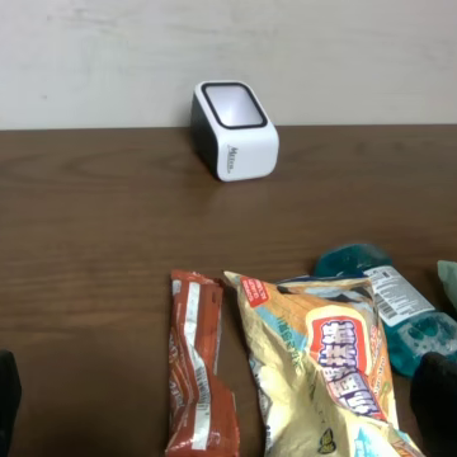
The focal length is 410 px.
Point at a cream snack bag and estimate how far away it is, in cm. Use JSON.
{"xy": [312, 323], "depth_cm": 29.7}
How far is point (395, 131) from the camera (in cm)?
75.4
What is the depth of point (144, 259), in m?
0.402
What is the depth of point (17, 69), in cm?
52.1
